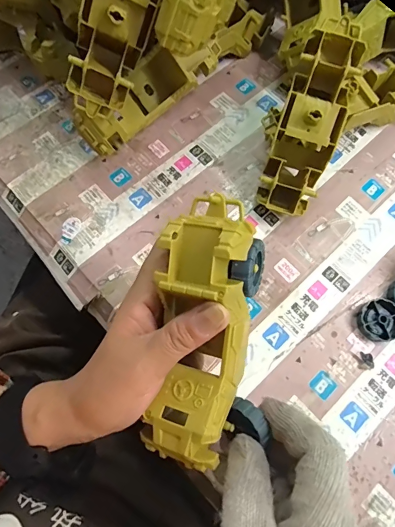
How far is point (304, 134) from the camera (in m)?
0.333
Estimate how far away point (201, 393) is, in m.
0.212
